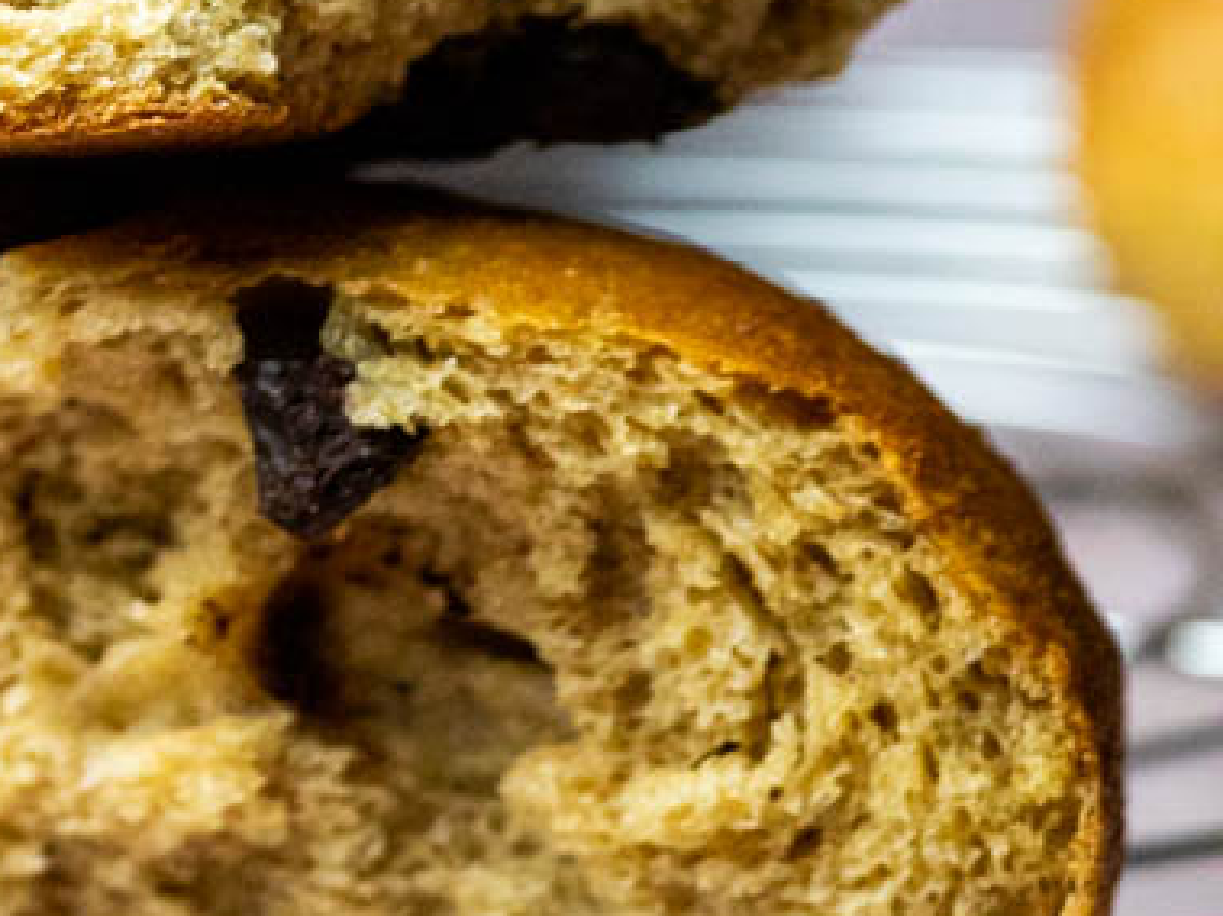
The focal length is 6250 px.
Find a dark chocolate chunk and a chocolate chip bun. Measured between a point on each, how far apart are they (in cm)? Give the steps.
Dark chocolate chunk: at (540, 91), depth: about 27.6 cm
Chocolate chip bun: at (153, 675), depth: about 27.5 cm
Difference across the image: about 3.1 cm
Depth difference = 27.6 - 27.5 = 0.1 cm
Distance = sqrt(difference across the image^2 + depth difference^2) = sqrt(3.1^2 + 0.1^2) = 3.1 cm
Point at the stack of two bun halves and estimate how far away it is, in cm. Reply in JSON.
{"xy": [156, 272], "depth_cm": 26.7}
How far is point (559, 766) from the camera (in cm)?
27.2
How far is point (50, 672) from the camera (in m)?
0.276
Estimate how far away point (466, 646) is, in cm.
27.6
